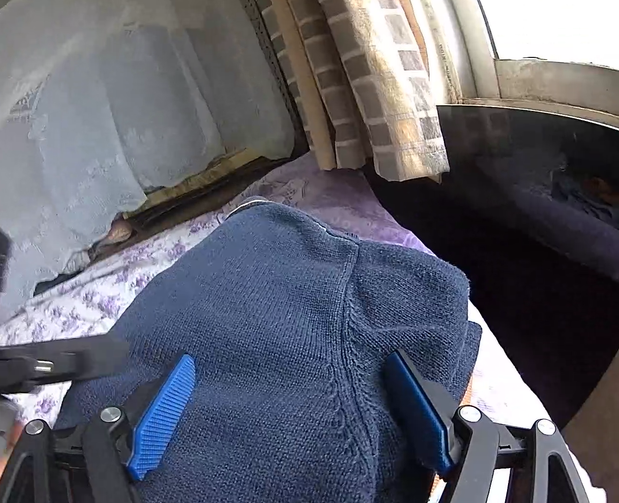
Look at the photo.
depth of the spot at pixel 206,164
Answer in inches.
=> around 28.5in
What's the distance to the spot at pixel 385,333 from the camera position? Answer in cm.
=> around 11.7cm
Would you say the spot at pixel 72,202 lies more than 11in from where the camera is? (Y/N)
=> Y
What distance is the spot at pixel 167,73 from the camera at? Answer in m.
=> around 0.603m
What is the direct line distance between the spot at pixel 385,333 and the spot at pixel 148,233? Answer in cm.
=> around 79.3cm
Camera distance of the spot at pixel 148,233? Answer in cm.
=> around 74.0cm
